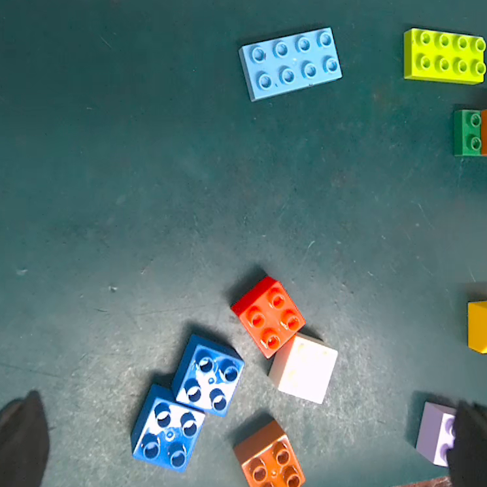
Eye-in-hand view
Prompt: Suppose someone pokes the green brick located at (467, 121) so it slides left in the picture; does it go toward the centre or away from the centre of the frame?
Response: toward the centre

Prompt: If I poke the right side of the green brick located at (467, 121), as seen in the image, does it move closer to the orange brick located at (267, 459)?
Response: yes

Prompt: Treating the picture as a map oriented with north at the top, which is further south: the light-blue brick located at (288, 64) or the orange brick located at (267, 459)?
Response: the orange brick

